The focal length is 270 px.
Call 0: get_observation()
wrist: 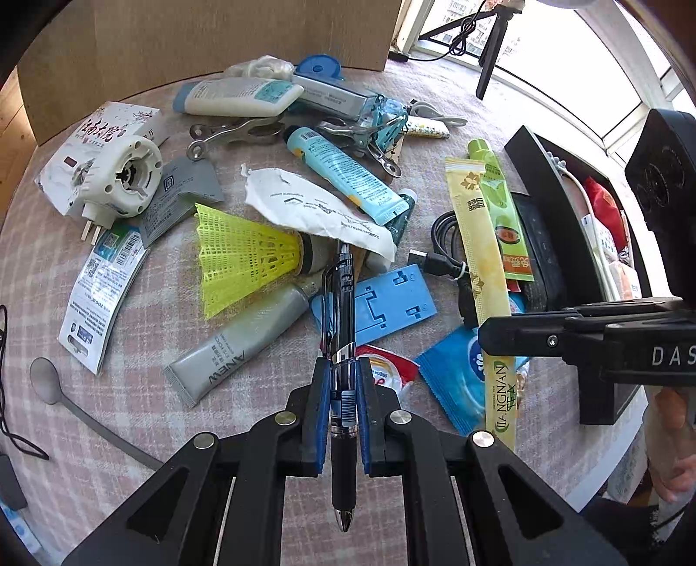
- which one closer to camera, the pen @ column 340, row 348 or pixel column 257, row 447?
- Pixel column 257, row 447 is in front.
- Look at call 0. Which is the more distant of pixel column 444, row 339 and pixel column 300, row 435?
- The farther one is pixel column 444, row 339.
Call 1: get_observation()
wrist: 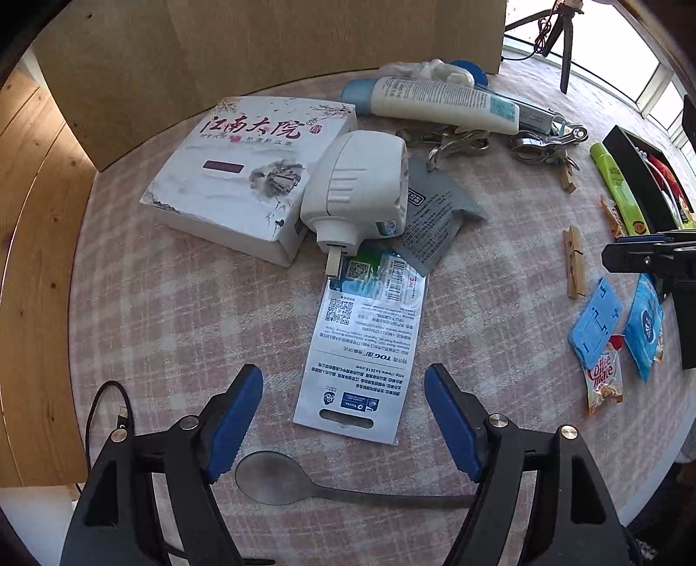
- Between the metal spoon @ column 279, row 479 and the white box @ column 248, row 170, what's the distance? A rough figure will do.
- The distance is about 0.18 m.
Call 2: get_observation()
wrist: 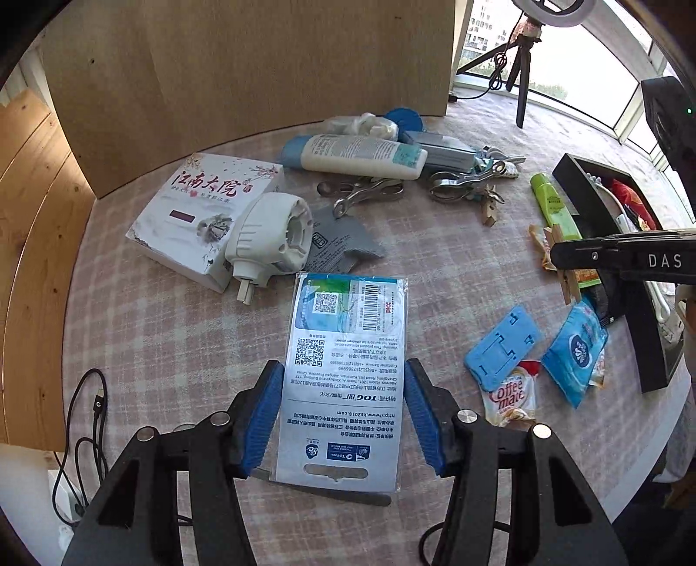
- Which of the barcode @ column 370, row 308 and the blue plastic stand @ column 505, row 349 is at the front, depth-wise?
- The nearer one is the barcode.
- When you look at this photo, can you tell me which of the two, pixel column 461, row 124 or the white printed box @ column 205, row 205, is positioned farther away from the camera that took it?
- Pixel column 461, row 124 is more distant.
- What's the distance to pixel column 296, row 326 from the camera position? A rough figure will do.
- 0.13 m.
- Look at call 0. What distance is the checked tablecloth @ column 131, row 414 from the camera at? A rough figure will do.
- The camera is 0.12 m from the checked tablecloth @ column 131, row 414.
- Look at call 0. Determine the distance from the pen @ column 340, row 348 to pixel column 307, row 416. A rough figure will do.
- Best guess: 0.04 m.
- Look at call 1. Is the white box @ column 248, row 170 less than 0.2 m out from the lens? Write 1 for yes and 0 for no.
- 1
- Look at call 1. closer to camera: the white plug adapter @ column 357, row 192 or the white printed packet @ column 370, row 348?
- The white plug adapter is closer.
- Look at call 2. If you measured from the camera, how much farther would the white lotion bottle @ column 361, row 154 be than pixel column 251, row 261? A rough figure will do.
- It's 0.03 m deeper.
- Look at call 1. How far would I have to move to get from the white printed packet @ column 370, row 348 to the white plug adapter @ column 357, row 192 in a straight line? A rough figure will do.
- ~0.08 m
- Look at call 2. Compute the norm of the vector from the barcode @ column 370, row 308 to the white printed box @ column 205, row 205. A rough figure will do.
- Estimated: 0.17 m.
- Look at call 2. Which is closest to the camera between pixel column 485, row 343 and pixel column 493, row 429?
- Pixel column 493, row 429 is nearer.
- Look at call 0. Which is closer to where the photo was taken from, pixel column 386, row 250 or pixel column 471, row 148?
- The nearer one is pixel column 386, row 250.
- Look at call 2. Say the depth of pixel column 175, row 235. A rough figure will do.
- Close to 0.19 m.
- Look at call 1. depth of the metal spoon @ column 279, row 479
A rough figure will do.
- Depth: 0.12 m.
